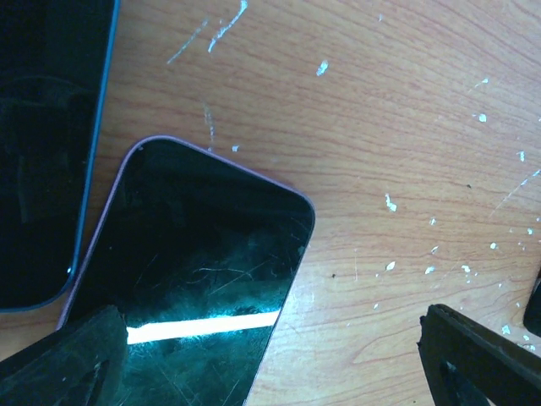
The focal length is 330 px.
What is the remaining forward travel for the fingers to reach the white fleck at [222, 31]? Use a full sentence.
Along the tool axis, the white fleck at [222, 31] sits beyond the tool tip by 4.4 centimeters.
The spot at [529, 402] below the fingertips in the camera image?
Yes.
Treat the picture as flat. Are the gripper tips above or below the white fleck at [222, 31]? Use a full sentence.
In the picture, the gripper tips are below the white fleck at [222, 31].
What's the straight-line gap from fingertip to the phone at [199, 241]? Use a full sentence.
The distance from the fingertips to the phone at [199, 241] is 3.4 centimeters.
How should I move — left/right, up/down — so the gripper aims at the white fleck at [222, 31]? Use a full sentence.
For a straight-on approach to the white fleck at [222, 31], shift the end effector 1.6 centimeters left and 7.7 centimeters up.
